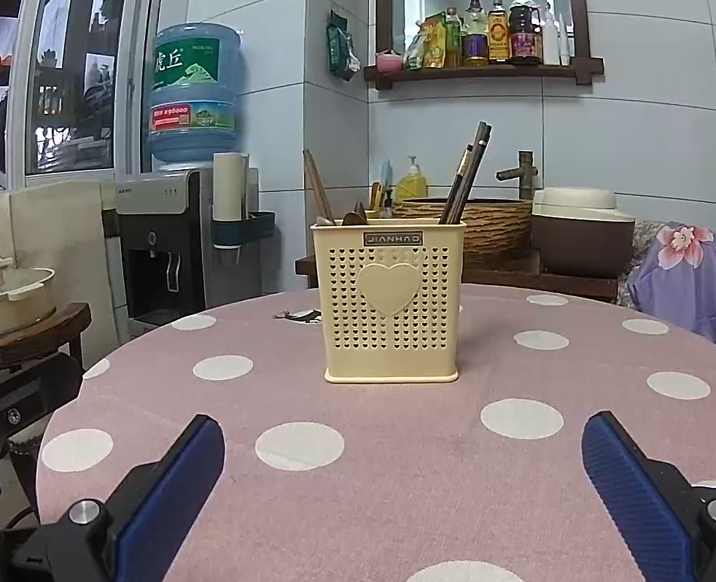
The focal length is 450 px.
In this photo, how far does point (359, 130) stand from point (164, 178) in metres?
0.688

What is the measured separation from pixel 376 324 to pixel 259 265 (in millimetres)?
927

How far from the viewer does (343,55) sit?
46.48 inches

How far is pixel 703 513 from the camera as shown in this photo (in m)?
0.057

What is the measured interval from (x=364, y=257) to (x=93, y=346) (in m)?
1.061

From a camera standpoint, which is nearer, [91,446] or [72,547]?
[72,547]

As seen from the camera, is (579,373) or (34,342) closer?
(579,373)

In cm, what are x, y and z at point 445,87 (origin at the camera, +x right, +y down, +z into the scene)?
(27.3, -66.4, 133.8)

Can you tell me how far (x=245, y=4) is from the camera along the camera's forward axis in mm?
1142

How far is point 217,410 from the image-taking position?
0.387 m

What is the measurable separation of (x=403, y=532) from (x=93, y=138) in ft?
4.474

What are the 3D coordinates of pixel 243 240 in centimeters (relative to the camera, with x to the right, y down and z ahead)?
(-28.4, -12.4, 108.3)

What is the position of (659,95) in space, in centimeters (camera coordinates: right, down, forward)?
(89.9, -60.2, 103.8)

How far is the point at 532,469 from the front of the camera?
0.278m

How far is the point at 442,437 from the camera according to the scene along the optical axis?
1.087 feet

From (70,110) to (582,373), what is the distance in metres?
1.410

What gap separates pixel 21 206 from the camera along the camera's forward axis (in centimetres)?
88.6

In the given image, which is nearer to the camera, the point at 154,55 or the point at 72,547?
the point at 72,547

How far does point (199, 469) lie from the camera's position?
0.097m

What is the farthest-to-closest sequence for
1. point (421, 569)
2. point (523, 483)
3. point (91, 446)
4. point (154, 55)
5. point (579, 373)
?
point (154, 55) > point (579, 373) > point (91, 446) > point (523, 483) > point (421, 569)

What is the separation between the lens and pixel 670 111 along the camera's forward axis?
1036 mm

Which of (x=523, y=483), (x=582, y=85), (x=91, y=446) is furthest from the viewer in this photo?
(x=582, y=85)

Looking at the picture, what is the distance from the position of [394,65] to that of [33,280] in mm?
1181
